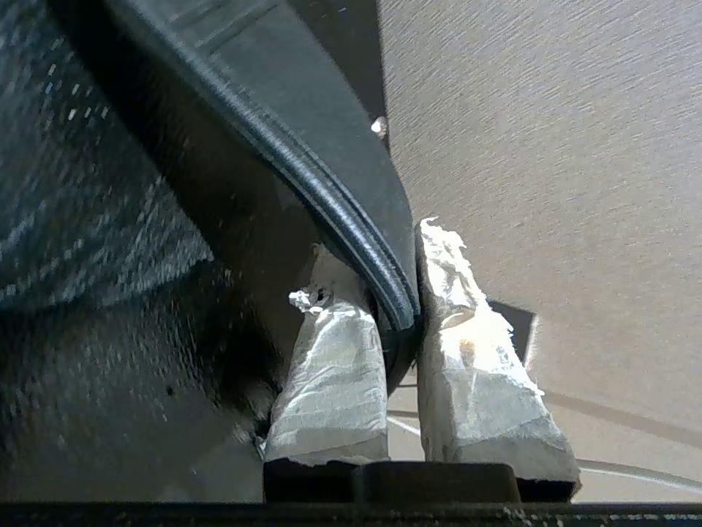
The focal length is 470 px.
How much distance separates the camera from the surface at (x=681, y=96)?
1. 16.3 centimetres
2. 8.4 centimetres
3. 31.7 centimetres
1

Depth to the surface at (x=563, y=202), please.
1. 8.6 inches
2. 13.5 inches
1

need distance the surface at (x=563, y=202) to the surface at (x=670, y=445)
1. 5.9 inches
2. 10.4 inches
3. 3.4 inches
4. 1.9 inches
2

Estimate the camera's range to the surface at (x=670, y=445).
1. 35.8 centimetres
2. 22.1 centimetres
1

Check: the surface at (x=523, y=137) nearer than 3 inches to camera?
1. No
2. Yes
1

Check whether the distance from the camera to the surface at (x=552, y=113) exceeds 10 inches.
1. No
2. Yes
1

